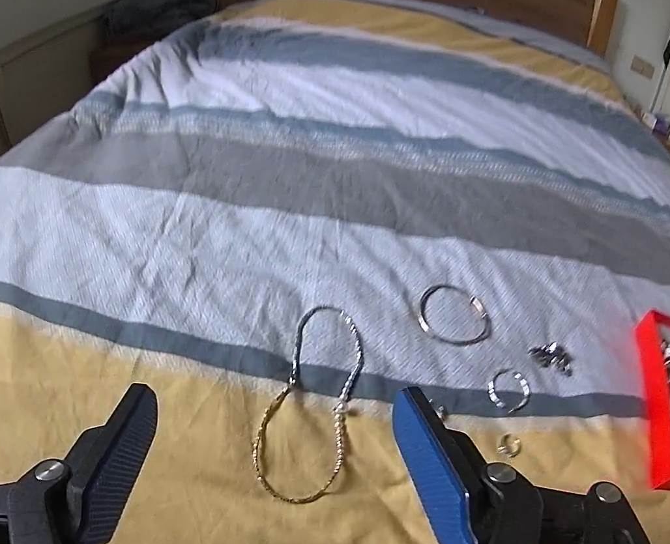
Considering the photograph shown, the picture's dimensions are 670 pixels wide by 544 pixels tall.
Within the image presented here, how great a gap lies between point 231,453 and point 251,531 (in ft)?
0.182

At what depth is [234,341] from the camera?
0.303 metres

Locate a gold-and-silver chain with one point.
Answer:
(311, 401)

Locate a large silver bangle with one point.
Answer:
(454, 313)

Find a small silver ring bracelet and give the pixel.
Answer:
(509, 391)

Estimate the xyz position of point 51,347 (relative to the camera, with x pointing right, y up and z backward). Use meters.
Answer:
(-0.225, -0.060, -0.260)

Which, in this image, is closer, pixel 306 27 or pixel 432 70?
pixel 432 70

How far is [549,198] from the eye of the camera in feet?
1.722

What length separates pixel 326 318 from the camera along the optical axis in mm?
337

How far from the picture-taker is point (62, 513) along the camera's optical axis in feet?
0.183

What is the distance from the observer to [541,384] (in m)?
0.316

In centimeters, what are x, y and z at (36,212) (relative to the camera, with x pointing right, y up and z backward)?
(-33.6, 7.2, -36.2)

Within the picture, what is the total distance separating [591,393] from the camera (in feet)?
1.012

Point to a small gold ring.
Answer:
(509,443)

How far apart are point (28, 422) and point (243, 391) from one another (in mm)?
168

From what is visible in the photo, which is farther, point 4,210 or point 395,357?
point 4,210

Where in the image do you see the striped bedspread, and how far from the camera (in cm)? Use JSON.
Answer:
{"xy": [299, 167], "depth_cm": 50.6}

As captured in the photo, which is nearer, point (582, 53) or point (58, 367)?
point (58, 367)

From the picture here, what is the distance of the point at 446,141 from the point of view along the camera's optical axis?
0.608 m

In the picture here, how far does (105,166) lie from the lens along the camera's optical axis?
45.2cm

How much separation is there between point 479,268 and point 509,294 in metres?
0.043

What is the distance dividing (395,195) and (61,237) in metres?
0.386
